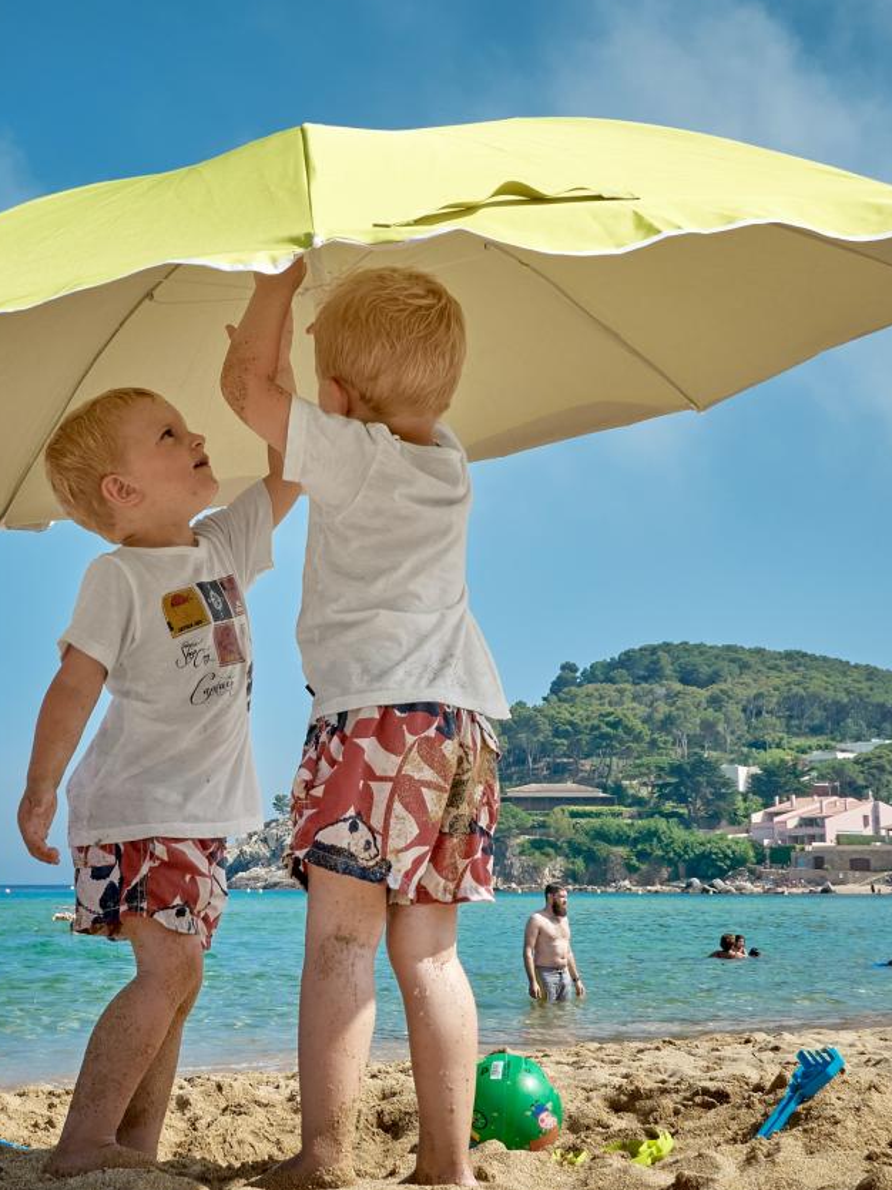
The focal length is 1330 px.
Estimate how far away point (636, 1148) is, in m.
3.613
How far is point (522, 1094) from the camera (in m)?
3.652
